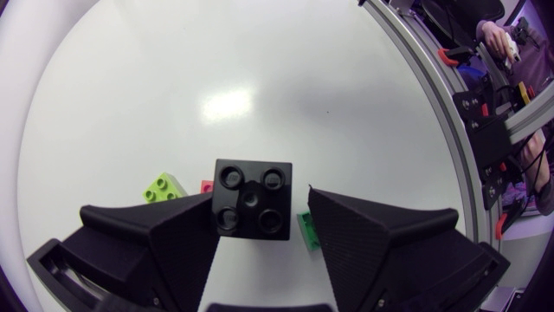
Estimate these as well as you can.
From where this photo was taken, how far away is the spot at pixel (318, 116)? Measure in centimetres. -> 19.0 centimetres
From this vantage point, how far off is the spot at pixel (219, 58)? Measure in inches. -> 8.5 inches
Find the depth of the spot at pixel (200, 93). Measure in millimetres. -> 200 millimetres
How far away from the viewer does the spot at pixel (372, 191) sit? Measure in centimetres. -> 16.5 centimetres
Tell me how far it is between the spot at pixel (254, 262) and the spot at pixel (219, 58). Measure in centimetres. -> 21.9 centimetres
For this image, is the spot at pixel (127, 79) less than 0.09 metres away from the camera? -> no
